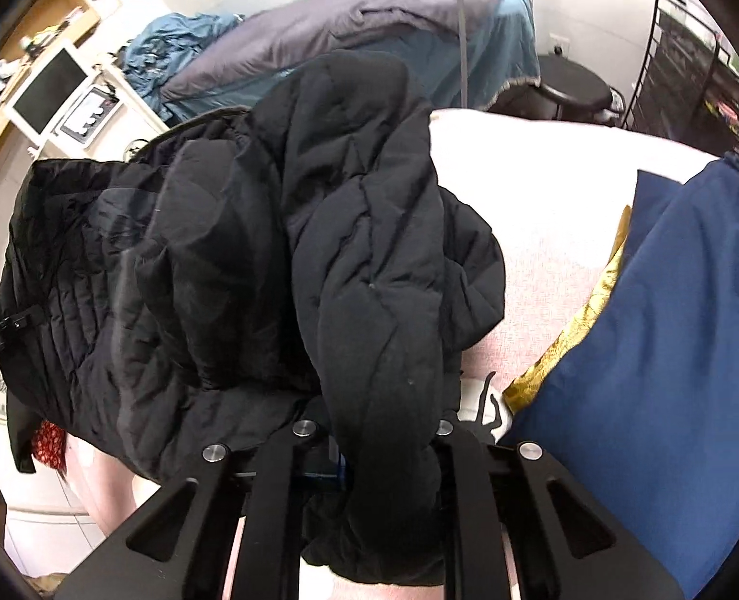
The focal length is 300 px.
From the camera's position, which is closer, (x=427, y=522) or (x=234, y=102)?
(x=427, y=522)

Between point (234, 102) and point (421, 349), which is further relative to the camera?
point (234, 102)

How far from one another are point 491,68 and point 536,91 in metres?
0.223

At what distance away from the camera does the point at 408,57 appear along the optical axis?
1.758 feet

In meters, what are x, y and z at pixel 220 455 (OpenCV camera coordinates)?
(-0.042, 0.044, 0.067)

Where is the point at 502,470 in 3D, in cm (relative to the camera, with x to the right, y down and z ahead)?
(3.8, 4.9, 6.9)

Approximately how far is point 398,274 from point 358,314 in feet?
0.057

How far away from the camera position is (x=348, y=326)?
82 millimetres

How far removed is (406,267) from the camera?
8.9 centimetres

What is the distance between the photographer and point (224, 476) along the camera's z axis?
6.1 cm

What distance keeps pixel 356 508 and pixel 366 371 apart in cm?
4.3

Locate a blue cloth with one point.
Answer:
[658,330]

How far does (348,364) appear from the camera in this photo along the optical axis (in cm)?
7.9

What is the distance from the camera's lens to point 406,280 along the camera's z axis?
0.089 metres

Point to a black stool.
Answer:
[571, 90]

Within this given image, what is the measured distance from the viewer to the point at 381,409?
0.074 metres

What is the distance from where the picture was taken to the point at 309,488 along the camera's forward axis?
0.069 meters

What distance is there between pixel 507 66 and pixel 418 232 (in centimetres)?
81.7
